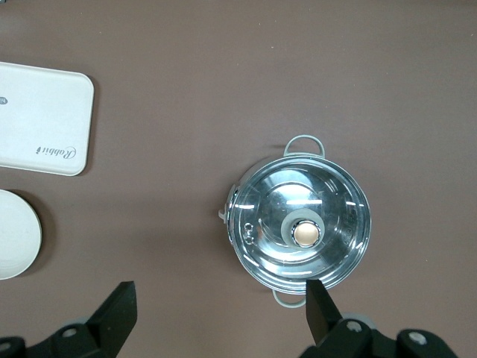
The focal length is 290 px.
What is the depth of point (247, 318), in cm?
64.2
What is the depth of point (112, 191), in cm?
63.0
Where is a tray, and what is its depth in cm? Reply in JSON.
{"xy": [41, 120], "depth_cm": 61.7}
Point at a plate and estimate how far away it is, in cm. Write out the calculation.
Position in the image: (15, 235)
Edge pixels: (21, 198), (21, 273)
Size in pixels = 273 - 198 = 75 px
Actual size ≈ 16.3 cm
Distance from the camera = focal length * actual size / size in pixels = 290 * 16.3 / 75 = 63.0 cm
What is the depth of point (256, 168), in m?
0.534
